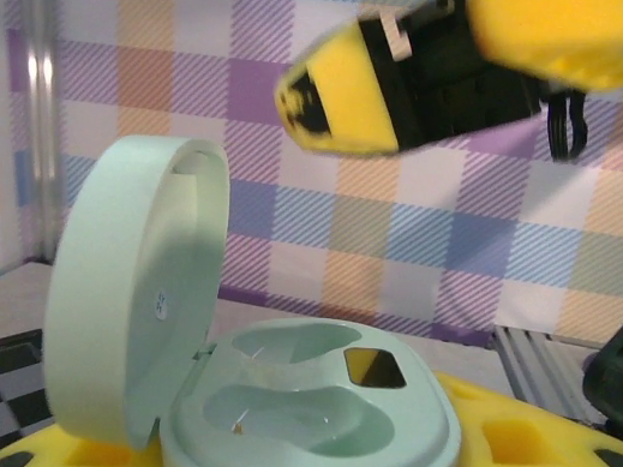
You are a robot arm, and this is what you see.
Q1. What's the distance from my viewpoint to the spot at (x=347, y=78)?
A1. 18.8cm.

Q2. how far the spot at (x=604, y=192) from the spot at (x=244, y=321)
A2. 51.9cm.

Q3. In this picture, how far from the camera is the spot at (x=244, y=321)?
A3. 63.5cm.

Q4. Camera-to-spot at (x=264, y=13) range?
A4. 64.7cm.

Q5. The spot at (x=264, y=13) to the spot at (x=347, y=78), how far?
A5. 52.6cm.

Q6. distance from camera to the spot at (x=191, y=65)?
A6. 68.3cm.

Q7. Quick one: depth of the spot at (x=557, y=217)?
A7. 65.8cm.

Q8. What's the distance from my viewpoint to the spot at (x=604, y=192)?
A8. 63.9cm.

